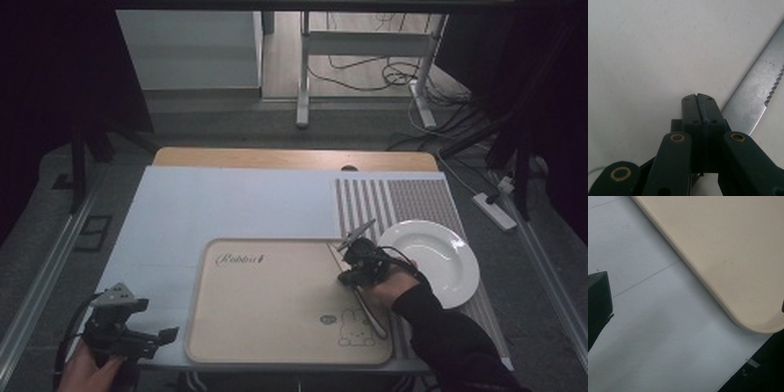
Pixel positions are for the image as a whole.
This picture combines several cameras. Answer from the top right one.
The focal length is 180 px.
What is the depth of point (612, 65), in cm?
12.0
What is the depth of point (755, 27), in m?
0.12
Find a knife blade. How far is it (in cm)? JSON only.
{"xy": [769, 77], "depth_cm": 11.1}
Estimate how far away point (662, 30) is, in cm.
12.0
